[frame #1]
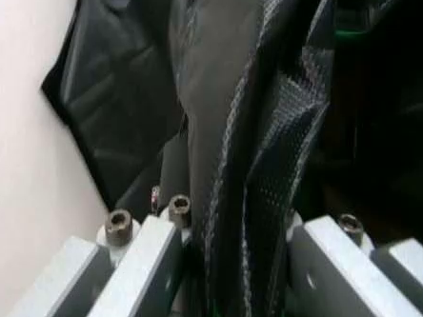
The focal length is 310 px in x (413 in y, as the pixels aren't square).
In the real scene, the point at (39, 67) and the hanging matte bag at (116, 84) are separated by 11 cm, point to point.
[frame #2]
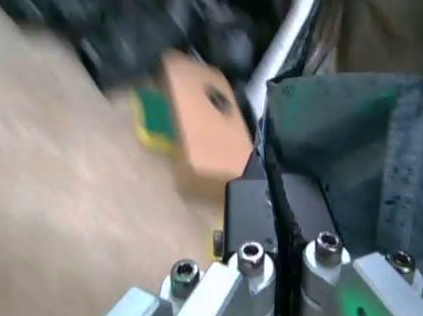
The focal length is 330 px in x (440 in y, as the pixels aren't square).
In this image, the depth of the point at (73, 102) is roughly 58 cm.
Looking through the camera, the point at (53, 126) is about 53 cm away.
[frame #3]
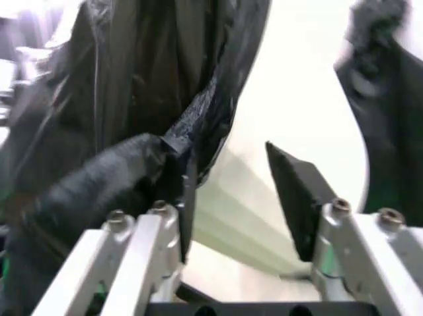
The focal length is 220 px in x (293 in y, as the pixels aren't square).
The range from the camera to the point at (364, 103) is 36 cm.
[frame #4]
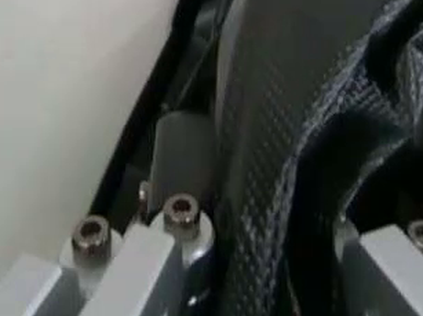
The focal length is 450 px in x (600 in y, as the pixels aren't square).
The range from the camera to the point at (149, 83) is 43 cm.
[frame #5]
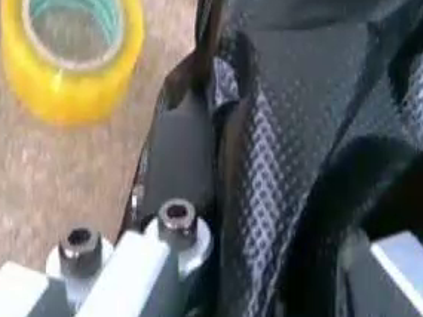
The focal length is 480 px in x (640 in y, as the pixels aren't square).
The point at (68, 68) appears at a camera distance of 37 cm.
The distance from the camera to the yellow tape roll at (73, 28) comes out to 42 cm.
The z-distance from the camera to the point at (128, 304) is 7 cm.
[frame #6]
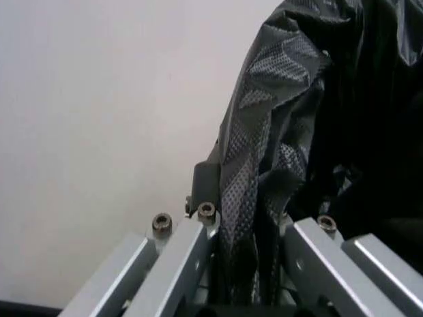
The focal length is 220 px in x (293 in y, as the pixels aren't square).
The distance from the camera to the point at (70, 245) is 41 cm.
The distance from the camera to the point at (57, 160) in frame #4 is 45 cm.
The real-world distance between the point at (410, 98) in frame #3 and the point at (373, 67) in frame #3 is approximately 6 cm.
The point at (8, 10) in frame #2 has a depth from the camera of 61 cm.
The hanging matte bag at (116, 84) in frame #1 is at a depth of 44 cm.
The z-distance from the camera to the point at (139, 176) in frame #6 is 41 cm.
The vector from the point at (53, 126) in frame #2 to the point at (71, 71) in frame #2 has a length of 12 cm.
